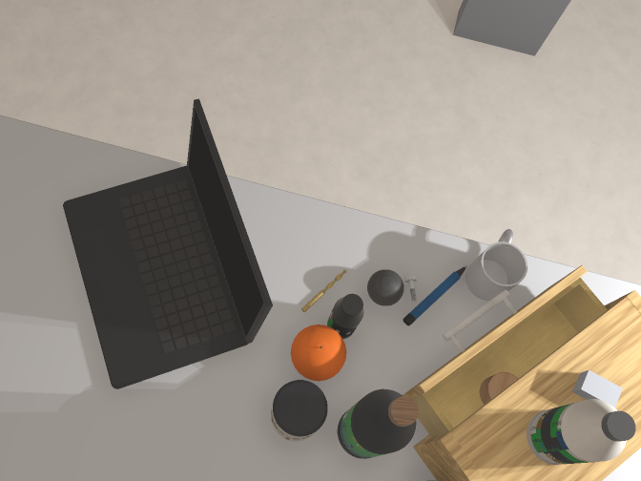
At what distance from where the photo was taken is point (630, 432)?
71.6cm

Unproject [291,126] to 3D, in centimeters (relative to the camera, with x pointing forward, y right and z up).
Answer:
(206.1, -8.8, 34.3)

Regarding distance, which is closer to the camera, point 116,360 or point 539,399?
point 539,399

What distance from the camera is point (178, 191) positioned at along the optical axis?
110.5 cm

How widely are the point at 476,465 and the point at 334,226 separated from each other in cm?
43.4

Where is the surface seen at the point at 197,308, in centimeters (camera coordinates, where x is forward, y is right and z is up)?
(104.2, -18.7, -10.4)

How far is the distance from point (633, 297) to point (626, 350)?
0.077 m

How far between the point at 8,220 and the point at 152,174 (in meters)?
0.237

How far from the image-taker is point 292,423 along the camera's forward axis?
0.904 m

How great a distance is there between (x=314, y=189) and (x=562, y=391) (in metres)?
1.196

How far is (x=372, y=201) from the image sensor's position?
2.002 metres

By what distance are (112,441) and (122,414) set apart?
0.129ft

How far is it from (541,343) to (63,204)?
0.779m

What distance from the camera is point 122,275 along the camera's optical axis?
105.0cm

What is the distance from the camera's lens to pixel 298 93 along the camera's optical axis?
2.102m

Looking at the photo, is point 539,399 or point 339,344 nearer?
point 539,399

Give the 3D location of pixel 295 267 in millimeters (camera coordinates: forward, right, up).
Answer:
(1092, -41, -43)

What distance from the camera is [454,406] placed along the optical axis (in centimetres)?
102.2

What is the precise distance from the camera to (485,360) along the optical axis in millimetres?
1049

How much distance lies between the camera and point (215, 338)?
3.380 ft
